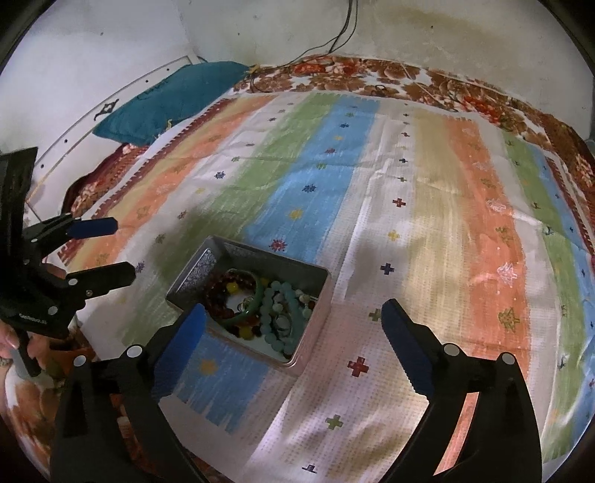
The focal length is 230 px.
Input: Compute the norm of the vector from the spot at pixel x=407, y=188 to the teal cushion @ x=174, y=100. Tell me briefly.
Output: Estimated: 83.8 centimeters.
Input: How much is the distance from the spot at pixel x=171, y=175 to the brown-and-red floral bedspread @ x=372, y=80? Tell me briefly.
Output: 73.5 centimeters
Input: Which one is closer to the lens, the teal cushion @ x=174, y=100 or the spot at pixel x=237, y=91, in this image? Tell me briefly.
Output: It's the teal cushion @ x=174, y=100.
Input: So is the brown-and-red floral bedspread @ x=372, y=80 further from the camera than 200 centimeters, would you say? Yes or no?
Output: No.
